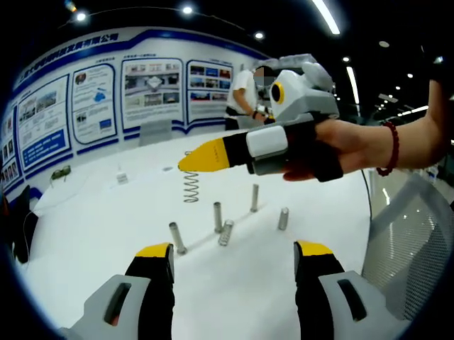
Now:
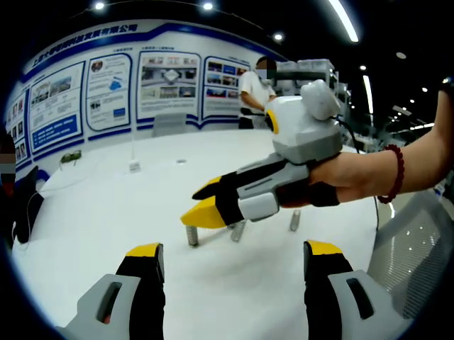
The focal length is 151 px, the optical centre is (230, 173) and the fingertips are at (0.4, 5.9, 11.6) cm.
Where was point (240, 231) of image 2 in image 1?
[228, 235]
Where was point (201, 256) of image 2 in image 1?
[192, 261]
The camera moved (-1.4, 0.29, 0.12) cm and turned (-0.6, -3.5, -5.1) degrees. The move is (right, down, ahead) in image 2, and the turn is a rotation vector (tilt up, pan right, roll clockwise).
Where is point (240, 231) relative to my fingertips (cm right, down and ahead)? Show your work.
Match in image 1: (228, 235)
Lens distortion: small
With the camera's turn undone = (228, 235) rotated by (0.6, 3.5, 5.1) degrees = (232, 233)
Shift in x = 232 - 240 = -8 px, too small to triangulate
Depth: about 23.7 cm
Right of the camera: about 1.6 cm
Down from the camera: about 9.6 cm
From the fingertips = (right, down, depth) - fingertips = (1.6, 9.6, 23.7) - (0.4, 5.9, 11.6) = (1.2, 3.7, 12.1) cm
Between the fingers? no
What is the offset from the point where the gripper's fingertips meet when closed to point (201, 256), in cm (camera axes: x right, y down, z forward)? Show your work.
Match in image 1: (192, 261)
Lens distortion: too large to triangulate
Depth: about 19.1 cm
Right of the camera: about -4.2 cm
Down from the camera: about 11.9 cm
From the fingertips = (right, down, depth) - fingertips = (-4.2, 11.9, 19.1) - (0.4, 5.9, 11.6) = (-4.6, 6.0, 7.5) cm
Between the fingers? no
